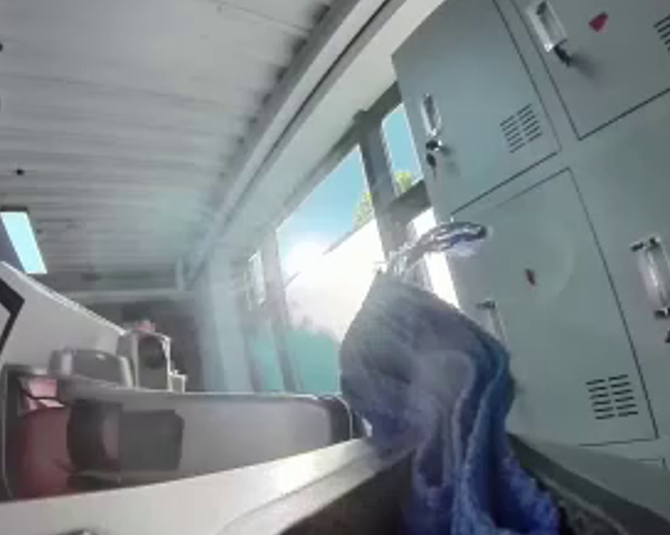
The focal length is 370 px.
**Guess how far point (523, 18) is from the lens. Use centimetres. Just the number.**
50.7

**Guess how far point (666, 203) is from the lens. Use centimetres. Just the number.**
33.2

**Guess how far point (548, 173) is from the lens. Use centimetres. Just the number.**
48.5

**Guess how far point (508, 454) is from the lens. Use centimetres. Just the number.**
7.9

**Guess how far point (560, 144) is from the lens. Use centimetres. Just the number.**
46.5

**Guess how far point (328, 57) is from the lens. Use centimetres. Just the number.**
188.9

